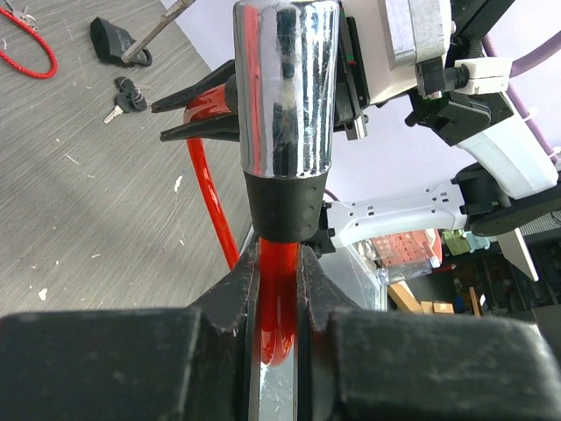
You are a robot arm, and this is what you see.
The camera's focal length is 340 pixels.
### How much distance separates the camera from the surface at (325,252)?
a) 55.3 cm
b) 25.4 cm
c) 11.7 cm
a

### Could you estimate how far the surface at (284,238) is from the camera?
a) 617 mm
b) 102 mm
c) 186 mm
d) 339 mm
b

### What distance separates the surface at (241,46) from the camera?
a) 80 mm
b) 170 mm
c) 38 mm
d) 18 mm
a

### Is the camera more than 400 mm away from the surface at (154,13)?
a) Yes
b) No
a

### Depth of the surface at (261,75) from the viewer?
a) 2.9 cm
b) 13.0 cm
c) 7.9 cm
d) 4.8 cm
c

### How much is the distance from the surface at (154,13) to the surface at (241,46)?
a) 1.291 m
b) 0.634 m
b

